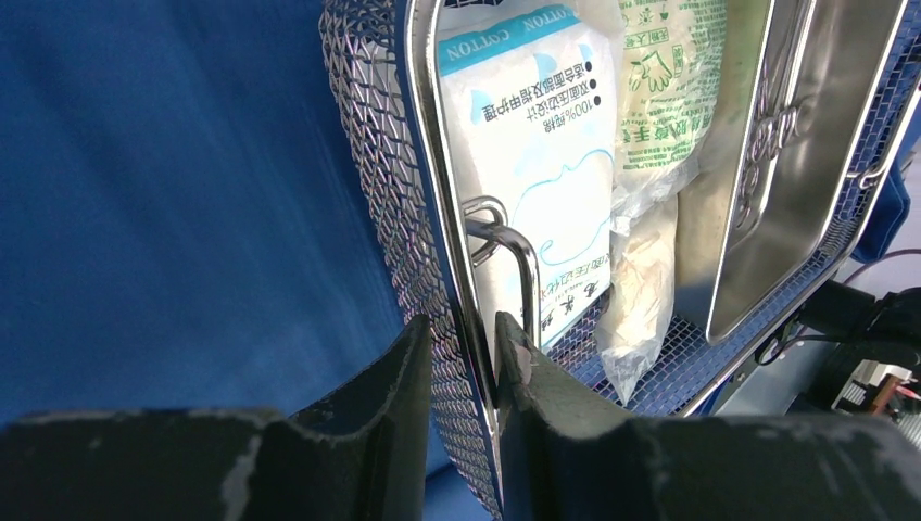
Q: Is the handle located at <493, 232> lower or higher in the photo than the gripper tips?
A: The handle located at <493, 232> is higher in the photo.
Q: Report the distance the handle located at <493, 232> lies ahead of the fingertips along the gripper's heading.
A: The handle located at <493, 232>: 0.013 m.
